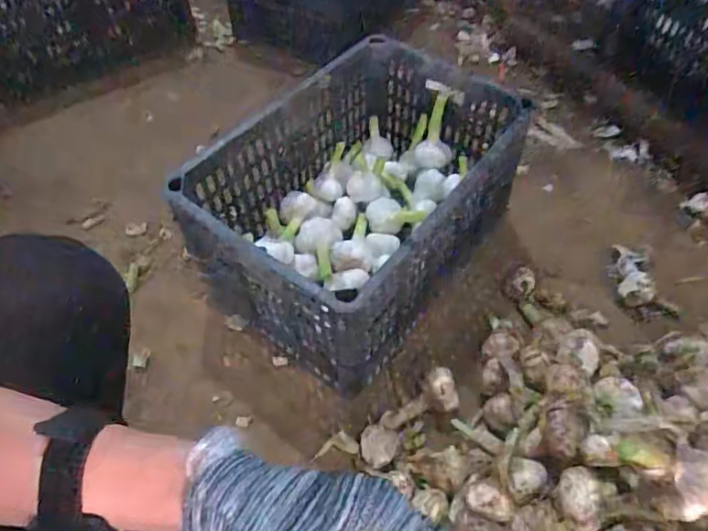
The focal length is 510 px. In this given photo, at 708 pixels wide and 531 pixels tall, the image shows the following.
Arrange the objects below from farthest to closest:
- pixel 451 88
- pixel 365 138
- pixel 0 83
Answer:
pixel 0 83 → pixel 365 138 → pixel 451 88

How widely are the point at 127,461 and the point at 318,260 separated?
0.52m

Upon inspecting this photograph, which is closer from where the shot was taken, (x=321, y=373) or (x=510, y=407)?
(x=510, y=407)

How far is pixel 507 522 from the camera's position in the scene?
0.53 meters

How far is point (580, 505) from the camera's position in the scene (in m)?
0.49

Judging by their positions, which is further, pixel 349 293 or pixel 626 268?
pixel 626 268

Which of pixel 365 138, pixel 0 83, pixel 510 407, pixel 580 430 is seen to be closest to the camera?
pixel 580 430

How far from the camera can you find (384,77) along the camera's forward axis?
843mm

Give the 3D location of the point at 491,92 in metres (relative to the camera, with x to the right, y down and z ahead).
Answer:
(0.209, -0.263, 0.766)

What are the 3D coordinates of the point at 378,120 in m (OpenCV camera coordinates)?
(0.045, -0.259, 0.910)

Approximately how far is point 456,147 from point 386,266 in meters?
0.39

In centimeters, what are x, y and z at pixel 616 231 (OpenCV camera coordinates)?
(52.0, -6.8, 98.7)

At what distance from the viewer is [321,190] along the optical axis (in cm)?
82.8

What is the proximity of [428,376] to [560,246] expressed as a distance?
2.010 ft

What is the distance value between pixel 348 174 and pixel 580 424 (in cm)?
53.1

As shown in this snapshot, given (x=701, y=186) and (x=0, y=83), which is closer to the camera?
(x=701, y=186)

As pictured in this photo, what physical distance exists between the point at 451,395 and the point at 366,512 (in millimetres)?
437

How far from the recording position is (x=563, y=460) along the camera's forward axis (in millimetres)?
531

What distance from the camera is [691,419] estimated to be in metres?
0.55

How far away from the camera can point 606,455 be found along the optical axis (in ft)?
1.61

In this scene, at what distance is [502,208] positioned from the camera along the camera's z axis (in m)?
0.83

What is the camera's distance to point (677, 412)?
1.821 ft

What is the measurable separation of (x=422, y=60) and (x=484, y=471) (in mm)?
587
